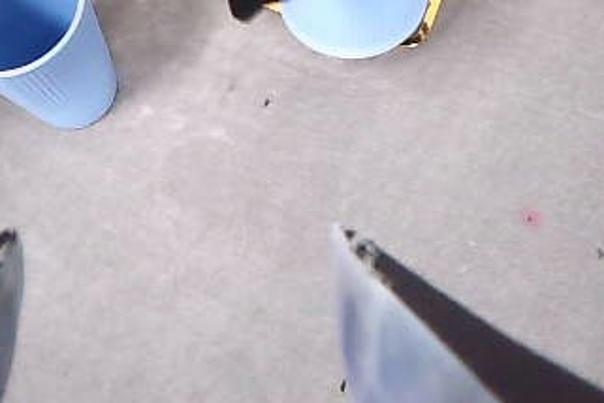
Prompt: What lateral correction lines the TCP up with the inverted cup at (390,2)?
A. 10.0cm to the left
B. 10.0cm to the right
Response: B

Prompt: Determine how far the end effector tips are from the upright cup at (25,31).
A. 72.5cm
B. 41.4cm
Response: B

Prompt: Would moving the gripper 40cm in its pointing direction leave it still before the inverted cup at (390,2)?
A. No
B. Yes
Response: A

